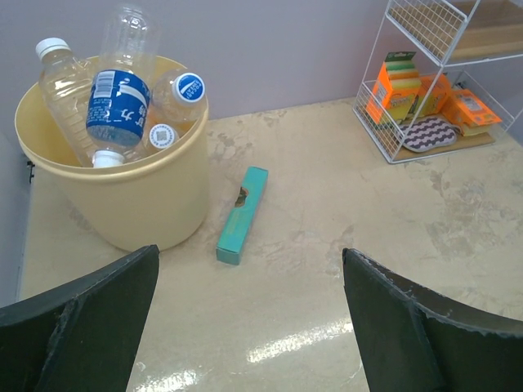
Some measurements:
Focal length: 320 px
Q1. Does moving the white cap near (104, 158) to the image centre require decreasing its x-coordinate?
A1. no

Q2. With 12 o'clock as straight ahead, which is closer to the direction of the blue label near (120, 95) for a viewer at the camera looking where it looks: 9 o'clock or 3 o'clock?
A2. 9 o'clock

